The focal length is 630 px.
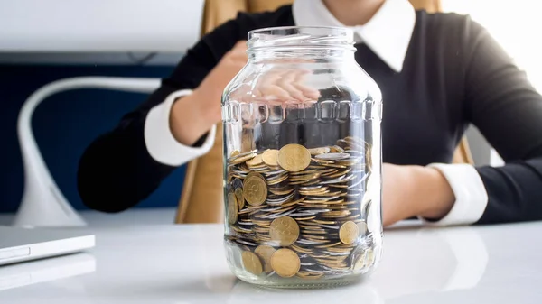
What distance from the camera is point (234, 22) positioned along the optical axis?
3.48 ft

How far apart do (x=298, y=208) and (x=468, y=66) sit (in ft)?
2.53

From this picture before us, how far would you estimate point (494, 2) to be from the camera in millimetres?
1226

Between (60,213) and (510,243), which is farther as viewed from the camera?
(60,213)

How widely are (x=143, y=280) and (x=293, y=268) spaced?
0.11 meters

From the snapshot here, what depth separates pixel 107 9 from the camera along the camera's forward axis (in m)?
1.14

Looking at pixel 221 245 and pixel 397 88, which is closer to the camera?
pixel 221 245

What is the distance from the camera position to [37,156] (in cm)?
127

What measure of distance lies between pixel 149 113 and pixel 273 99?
0.56 meters

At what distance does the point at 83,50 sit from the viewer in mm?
1175

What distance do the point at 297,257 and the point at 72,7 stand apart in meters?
0.92

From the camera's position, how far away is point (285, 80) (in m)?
0.36

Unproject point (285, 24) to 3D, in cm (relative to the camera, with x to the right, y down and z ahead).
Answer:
(2, -21, 104)

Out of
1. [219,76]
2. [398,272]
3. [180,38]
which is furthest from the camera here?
[180,38]

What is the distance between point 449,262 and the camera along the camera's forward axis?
0.42 metres

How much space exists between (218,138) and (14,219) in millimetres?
546

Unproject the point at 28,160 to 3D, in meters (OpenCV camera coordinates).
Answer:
(-0.48, 0.02, 1.26)

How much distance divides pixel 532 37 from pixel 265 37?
1.05m

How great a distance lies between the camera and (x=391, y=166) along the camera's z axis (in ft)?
2.07

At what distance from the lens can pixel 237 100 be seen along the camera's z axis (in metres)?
0.37

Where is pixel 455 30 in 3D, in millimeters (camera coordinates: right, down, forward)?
(302, -200, 1039)

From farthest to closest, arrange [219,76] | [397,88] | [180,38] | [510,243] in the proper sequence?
1. [180,38]
2. [397,88]
3. [219,76]
4. [510,243]
